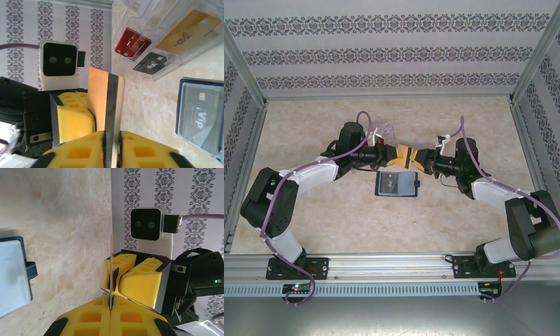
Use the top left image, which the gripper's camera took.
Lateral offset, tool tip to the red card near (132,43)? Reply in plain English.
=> The left/right gap between the gripper fingers and the red card near (132,43) measures 4.3 centimeters right.
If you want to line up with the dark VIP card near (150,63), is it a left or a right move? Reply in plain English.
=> Relative to my fingers, the dark VIP card near (150,63) is on my right.
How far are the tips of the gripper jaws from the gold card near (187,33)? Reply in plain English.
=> The straight-line distance between the gripper tips and the gold card near (187,33) is 18.4 centimeters.
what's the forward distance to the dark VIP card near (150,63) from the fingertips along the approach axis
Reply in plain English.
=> The forward offset of the dark VIP card near (150,63) from the gripper's fingertips along the approach axis is 21.1 centimeters.
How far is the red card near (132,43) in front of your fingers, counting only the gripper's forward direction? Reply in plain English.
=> Depth-wise, along the approach, the red card near (132,43) lies in front of the fingers by 22.6 centimeters.
